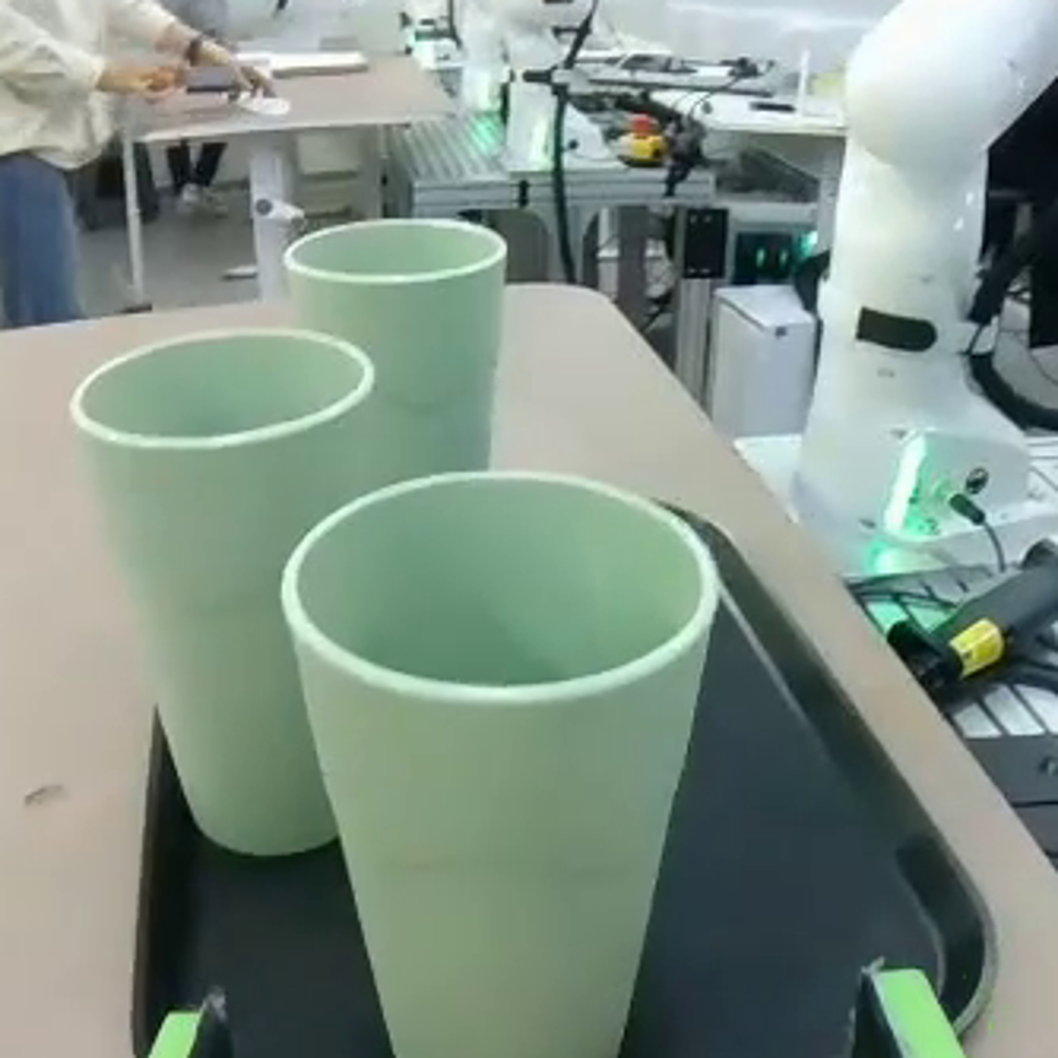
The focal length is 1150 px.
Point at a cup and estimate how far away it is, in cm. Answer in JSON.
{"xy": [505, 631], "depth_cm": 28.3}
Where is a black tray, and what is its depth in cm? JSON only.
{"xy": [806, 869], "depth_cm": 37.7}
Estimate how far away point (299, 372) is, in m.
0.348
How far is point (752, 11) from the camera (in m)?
2.065
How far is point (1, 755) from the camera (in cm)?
41.8
